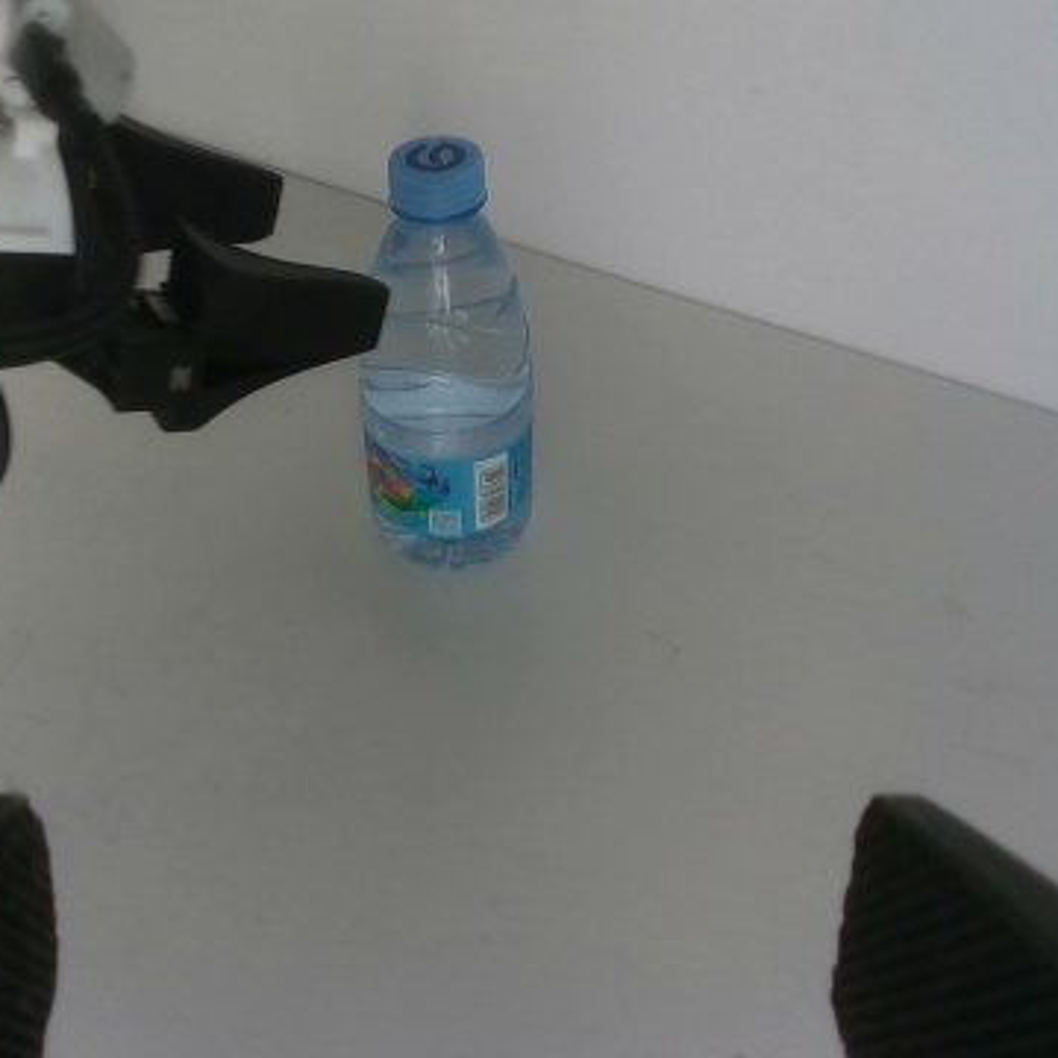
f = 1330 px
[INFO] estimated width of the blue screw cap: 3.0 cm
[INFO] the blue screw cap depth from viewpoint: 42.5 cm
